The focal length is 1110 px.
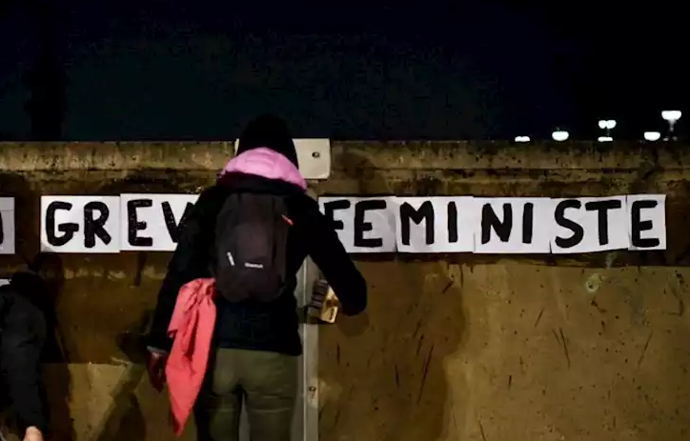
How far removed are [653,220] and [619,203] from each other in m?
0.17

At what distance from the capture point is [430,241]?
5202 mm

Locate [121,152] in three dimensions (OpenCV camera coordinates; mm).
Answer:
(-1027, -313, 5076)

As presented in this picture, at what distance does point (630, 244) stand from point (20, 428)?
2.96 meters

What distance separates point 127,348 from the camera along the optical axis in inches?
200

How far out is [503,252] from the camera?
524 centimetres

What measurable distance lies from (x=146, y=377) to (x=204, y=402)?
996 millimetres

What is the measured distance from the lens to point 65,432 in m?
5.04

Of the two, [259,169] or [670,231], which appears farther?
[670,231]

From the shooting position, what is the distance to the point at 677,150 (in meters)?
5.32

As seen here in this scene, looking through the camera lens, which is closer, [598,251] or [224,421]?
[224,421]

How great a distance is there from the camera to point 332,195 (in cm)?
516

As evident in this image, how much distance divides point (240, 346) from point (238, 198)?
55cm

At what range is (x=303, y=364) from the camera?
16.6 feet

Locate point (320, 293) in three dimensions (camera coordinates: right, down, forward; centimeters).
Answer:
(-10, 31, 465)

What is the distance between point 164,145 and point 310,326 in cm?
107

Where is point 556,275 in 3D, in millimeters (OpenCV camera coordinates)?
(975, 259, 5277)

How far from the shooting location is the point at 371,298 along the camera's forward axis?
204 inches

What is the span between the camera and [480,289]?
5239 mm

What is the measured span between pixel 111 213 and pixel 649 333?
2553 millimetres

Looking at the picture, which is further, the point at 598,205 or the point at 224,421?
the point at 598,205
